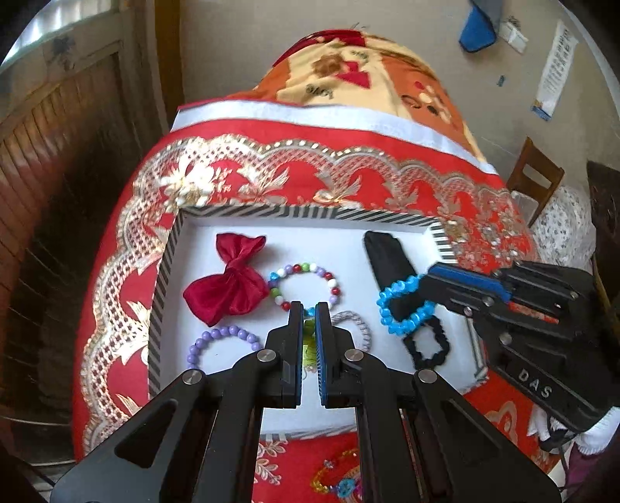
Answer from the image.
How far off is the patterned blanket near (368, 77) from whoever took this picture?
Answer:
383mm
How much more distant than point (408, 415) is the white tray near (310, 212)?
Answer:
210mm
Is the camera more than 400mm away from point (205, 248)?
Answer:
no
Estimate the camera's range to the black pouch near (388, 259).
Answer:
247mm
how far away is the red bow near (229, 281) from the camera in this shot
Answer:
215mm
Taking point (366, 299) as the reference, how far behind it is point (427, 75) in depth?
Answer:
211mm
